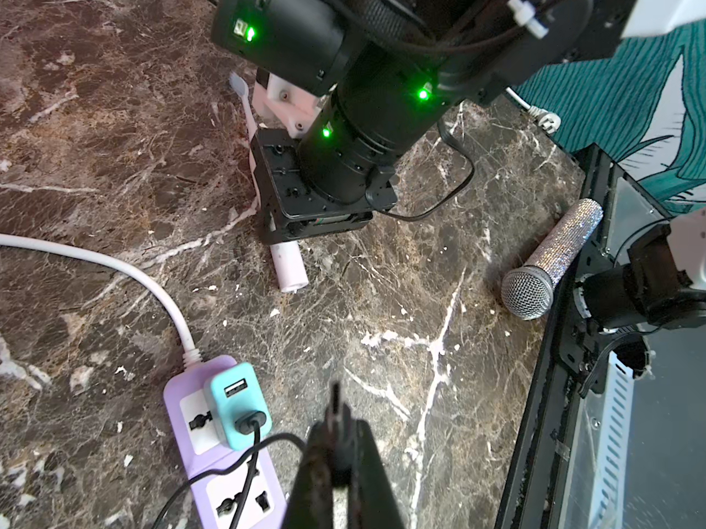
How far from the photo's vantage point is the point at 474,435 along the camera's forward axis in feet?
1.191

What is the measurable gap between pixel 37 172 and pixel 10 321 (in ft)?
0.355

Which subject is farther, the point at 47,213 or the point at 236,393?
the point at 47,213

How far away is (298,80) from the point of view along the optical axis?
168mm

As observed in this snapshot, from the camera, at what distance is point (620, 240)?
1.879ft

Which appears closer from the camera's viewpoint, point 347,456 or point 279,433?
point 347,456

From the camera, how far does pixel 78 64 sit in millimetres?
313

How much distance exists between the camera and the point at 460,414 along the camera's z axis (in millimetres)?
364

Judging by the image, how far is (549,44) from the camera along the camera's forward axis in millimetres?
135

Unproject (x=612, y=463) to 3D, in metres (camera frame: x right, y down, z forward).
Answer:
(0.274, 0.195, 0.420)

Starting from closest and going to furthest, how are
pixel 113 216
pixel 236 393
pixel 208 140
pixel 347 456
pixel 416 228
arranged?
pixel 347 456 < pixel 236 393 < pixel 113 216 < pixel 208 140 < pixel 416 228

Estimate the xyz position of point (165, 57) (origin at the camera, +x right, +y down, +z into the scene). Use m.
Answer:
(-0.189, -0.195, 0.351)

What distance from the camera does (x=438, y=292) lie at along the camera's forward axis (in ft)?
1.314

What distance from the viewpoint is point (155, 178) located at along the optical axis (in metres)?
0.311

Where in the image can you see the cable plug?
(250, 422)

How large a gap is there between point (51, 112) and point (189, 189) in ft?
0.404

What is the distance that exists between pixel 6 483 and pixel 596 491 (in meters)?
0.487

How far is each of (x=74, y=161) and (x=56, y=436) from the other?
0.190 metres
